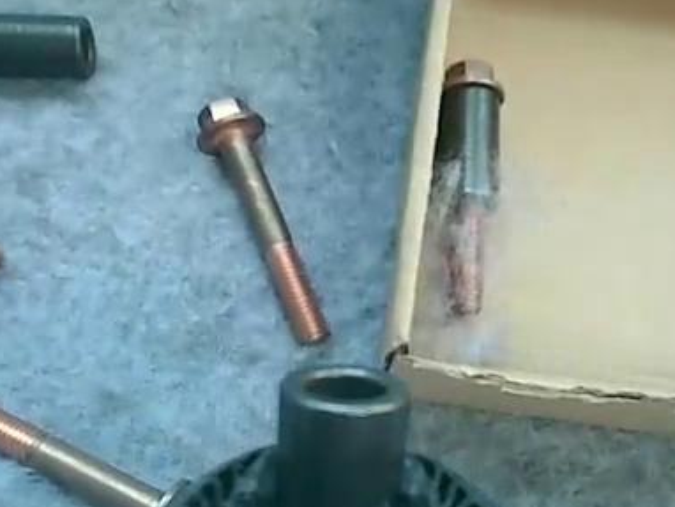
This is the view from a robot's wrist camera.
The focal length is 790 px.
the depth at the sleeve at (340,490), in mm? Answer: 110 mm
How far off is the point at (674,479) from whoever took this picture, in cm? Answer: 21.4 cm
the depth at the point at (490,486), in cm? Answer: 21.3 cm
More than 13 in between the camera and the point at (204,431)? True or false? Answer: false
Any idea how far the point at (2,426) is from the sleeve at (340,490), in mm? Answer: 132 mm
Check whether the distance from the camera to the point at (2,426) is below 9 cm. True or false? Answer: false
